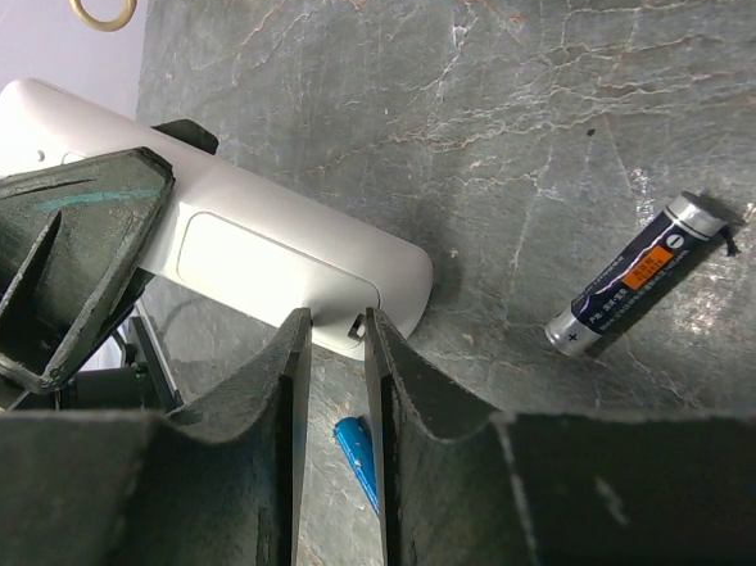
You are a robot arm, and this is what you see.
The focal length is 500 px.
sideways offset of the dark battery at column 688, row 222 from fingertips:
6.7 centimeters right
